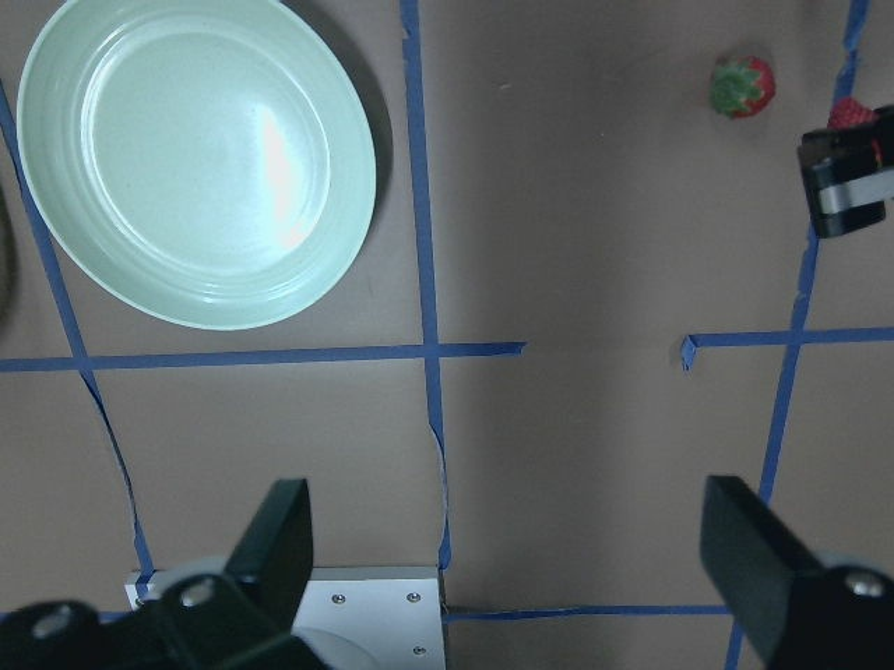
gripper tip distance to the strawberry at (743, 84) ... 277 millimeters
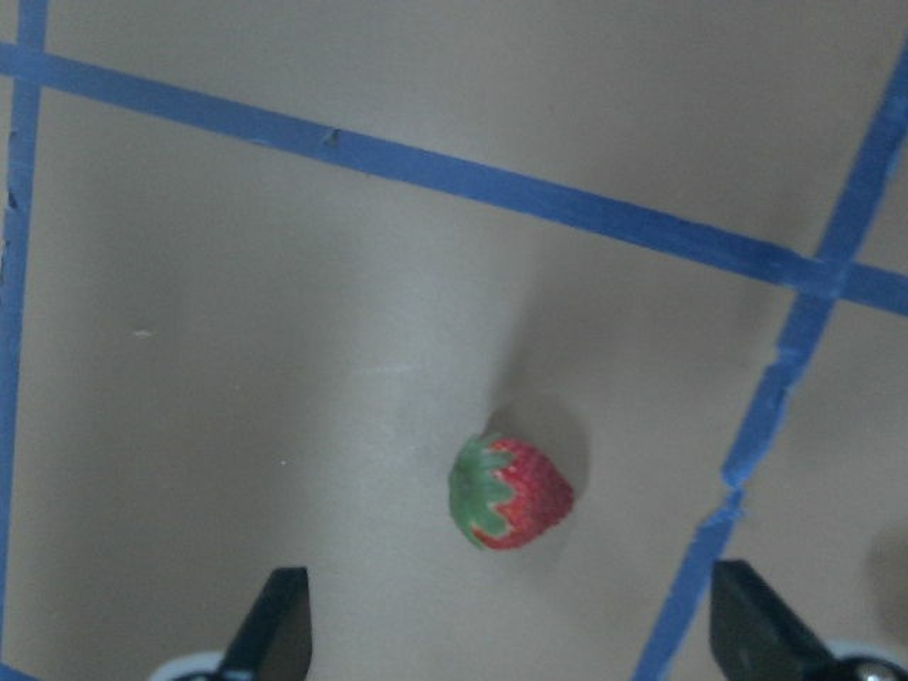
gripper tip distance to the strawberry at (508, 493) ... 21 millimeters
